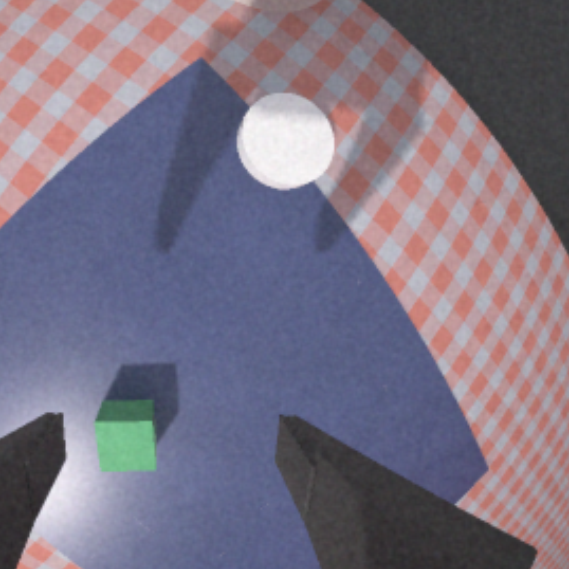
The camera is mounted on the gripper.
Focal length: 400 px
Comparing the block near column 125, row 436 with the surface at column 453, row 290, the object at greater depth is the surface at column 453, row 290.
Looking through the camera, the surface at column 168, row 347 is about 19.7 cm away.
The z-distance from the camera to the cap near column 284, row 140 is 19.0 cm.
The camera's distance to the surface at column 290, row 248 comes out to 21.1 cm.
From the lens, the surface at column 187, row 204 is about 19.3 cm away.
